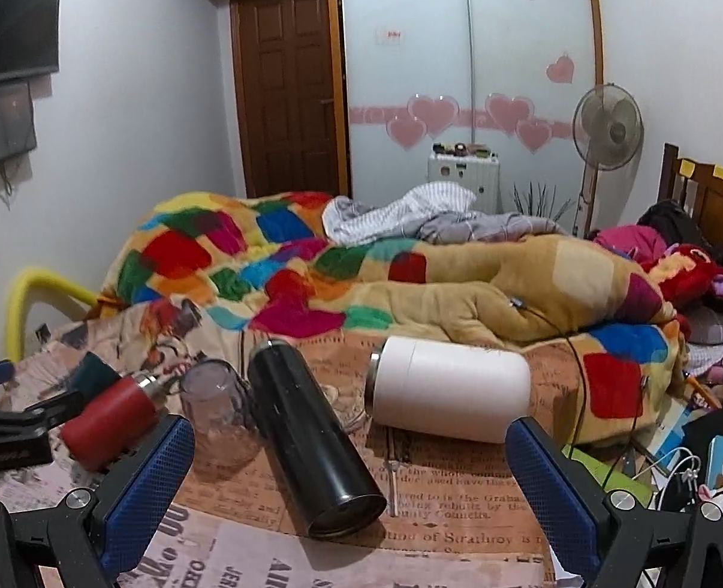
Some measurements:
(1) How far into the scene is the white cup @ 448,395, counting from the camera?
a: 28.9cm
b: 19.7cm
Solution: a
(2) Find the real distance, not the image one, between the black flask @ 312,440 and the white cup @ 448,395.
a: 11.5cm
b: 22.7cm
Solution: a
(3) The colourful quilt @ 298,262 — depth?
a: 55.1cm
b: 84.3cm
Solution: b
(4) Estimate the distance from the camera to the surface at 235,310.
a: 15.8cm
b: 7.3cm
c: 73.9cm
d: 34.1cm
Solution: c
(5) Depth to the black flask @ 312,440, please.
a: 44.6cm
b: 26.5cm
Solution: b
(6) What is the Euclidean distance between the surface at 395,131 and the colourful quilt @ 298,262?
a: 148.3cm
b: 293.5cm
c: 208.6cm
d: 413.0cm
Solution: a
